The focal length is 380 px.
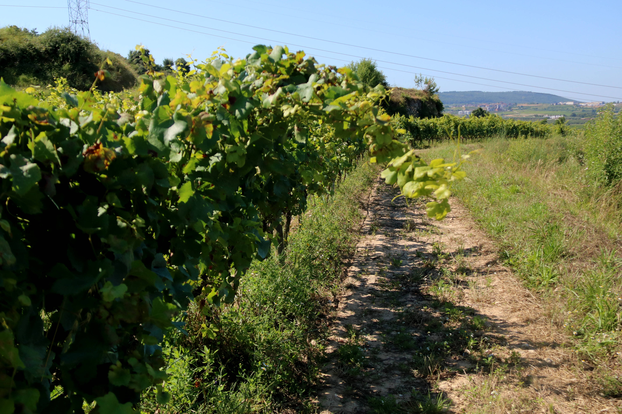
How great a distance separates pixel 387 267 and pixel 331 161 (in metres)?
1.75

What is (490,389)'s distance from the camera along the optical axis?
288cm

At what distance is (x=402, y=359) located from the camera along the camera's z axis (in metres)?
3.39

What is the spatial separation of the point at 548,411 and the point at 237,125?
2.96 metres

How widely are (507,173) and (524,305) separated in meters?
6.44

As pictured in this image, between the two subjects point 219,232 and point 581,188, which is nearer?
point 219,232

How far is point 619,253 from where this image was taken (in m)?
4.79

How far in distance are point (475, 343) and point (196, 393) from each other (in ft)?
8.48

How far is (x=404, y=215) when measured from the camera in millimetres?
8516

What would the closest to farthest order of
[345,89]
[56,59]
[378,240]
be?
[345,89] → [378,240] → [56,59]

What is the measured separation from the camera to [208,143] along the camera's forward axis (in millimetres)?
1309

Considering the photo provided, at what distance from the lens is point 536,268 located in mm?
4719

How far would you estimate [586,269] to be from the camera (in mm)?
4316

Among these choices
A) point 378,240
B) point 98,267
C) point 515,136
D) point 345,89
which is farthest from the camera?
point 515,136

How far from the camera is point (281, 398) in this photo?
2775 mm

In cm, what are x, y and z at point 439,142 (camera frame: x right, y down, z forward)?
(974, -487, 2858)

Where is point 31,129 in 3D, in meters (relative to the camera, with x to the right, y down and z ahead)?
(-0.68, -0.19, 0.92)

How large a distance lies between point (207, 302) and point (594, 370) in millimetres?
3167

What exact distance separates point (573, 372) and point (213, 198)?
3.36m

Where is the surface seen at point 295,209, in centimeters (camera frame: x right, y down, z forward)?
(-16, 3, 401)

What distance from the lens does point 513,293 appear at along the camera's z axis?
4.54 meters

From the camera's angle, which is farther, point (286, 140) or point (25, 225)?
point (286, 140)

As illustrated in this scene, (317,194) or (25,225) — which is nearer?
(25,225)
